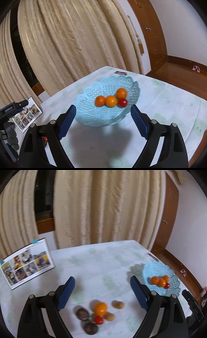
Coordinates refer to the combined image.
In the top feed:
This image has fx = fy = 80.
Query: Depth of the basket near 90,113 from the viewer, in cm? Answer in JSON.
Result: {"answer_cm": 24.9}
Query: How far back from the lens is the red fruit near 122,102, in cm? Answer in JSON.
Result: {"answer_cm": 21.9}
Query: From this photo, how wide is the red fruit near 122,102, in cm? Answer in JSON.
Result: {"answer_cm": 2.9}
